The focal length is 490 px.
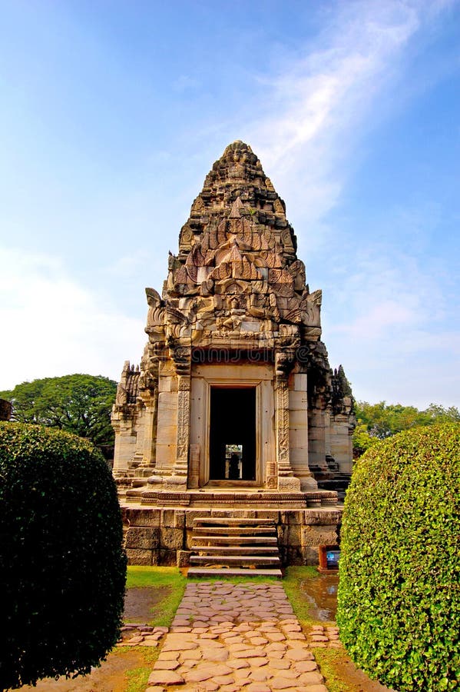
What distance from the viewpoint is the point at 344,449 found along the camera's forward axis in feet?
58.7

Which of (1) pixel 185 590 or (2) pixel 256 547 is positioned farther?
(2) pixel 256 547

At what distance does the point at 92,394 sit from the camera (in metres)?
42.5

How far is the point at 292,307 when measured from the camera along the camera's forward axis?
36.4ft

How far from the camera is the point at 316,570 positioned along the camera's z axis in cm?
847

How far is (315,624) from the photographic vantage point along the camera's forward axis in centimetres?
582

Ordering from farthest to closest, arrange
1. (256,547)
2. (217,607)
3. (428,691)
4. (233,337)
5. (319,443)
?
(319,443) > (233,337) > (256,547) > (217,607) > (428,691)

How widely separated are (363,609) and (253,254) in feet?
29.2

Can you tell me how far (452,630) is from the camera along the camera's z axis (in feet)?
10.8

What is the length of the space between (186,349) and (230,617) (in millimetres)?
5743

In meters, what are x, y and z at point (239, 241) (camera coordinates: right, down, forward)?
(0.24, -2.51, 11.77)

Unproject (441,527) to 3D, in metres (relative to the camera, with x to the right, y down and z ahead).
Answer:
(1.48, 1.26, 3.43)

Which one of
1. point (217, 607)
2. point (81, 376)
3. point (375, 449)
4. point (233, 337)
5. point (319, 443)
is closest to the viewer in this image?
point (375, 449)

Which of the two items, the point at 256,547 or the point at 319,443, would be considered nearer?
the point at 256,547

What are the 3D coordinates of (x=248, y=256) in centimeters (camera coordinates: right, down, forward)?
(44, -211, 1159)

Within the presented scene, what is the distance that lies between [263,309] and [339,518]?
4550 millimetres

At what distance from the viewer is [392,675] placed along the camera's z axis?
140 inches

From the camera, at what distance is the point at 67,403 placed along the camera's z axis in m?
41.5

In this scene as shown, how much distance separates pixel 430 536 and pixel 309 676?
205cm

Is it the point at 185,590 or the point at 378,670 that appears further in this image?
the point at 185,590

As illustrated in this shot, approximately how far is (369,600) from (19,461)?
285 centimetres

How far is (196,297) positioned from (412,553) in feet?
27.2

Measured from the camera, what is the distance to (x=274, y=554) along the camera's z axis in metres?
8.38
